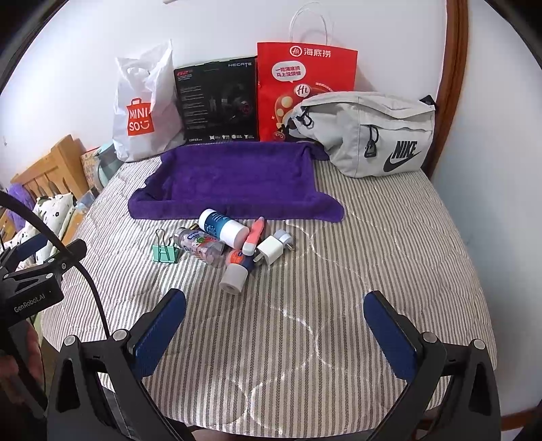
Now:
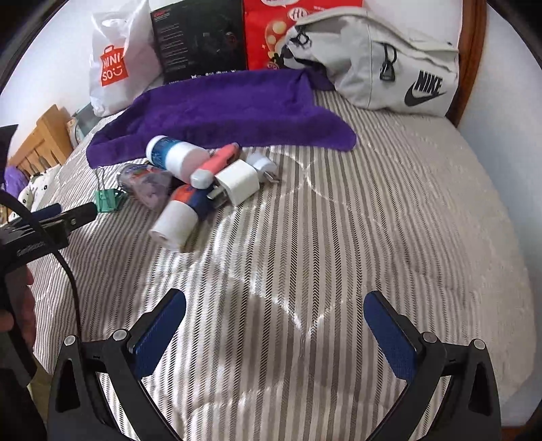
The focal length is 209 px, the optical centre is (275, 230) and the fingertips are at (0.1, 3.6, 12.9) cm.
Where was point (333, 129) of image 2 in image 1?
[329, 207]
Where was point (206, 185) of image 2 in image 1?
[252, 253]
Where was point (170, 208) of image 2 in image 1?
[230, 267]
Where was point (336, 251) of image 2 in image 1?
[331, 295]
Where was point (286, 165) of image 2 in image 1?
[298, 235]
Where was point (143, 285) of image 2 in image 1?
[212, 317]
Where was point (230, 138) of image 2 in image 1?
[258, 213]
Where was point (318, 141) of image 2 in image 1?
[318, 216]
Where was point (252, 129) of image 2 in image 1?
[275, 209]
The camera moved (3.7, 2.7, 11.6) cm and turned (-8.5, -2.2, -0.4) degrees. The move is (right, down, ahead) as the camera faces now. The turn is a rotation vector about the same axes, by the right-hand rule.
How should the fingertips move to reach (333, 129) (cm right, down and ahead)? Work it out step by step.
In image 1: (329, 207)
Lens distortion: too large to triangulate
Depth by eye ≈ 20.2 cm
Right of the camera ≈ 6.4 cm
Down from the camera ≈ -11.1 cm
Offset = (right, down, depth) - fingertips = (6.4, -11.1, 20.2) - (0.1, 3.6, 12.9) = (6.3, -14.7, 7.3) cm
Between the fingers? no
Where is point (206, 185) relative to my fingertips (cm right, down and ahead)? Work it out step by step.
In image 1: (252, 253)
Lens distortion: too large to triangulate
Depth by eye ≈ 16.2 cm
Right of the camera ≈ -5.7 cm
Down from the camera ≈ -3.7 cm
Offset = (right, down, depth) - fingertips = (-5.7, -3.7, 16.2) - (0.1, 3.6, 12.9) = (-5.8, -7.3, 3.3) cm
Between the fingers? no
